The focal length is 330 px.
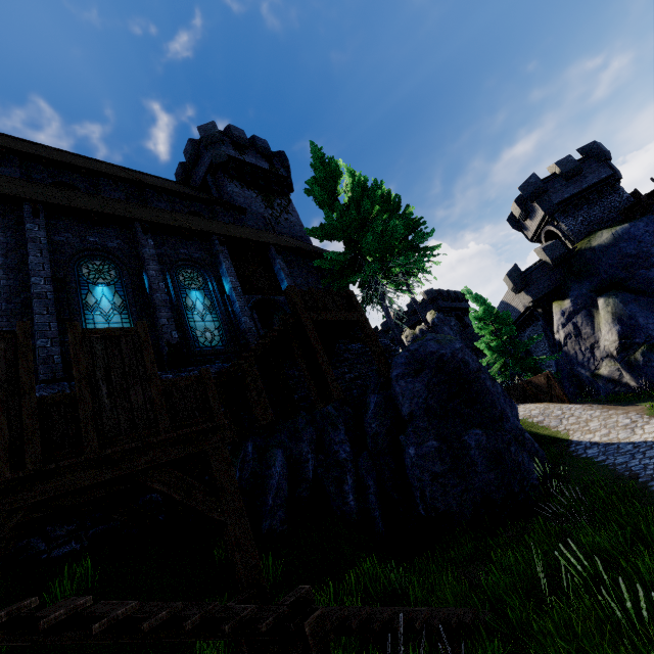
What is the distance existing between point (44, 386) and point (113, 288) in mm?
3968

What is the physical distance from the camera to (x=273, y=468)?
8266 millimetres

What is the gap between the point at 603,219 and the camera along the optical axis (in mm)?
25781

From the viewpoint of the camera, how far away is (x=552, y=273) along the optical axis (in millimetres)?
26250

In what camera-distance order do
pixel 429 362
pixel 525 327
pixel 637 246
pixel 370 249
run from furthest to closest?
pixel 525 327
pixel 637 246
pixel 370 249
pixel 429 362

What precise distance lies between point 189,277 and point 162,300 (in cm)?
212

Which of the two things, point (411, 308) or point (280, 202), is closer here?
point (280, 202)

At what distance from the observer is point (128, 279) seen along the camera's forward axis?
11039 mm

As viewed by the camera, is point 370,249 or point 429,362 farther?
point 370,249

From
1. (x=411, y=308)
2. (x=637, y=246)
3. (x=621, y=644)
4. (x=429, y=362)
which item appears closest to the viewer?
(x=621, y=644)

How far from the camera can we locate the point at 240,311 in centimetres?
1278

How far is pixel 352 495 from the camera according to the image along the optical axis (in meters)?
9.86

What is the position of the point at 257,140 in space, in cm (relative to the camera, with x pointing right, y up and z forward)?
(-567, 1510, 2647)

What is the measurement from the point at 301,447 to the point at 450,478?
16.6 feet

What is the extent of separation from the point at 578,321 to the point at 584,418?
403 inches

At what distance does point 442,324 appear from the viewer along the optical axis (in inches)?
714

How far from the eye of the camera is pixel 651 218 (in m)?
21.9

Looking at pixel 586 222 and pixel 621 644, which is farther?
pixel 586 222

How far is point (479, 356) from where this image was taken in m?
41.5

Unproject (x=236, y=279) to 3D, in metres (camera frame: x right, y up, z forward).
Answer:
(-3.75, 1.97, 13.55)

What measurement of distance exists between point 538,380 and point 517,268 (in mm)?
11869

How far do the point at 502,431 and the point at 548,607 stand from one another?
7.15 meters

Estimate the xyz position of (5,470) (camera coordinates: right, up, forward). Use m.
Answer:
(-3.97, -1.77, 4.04)
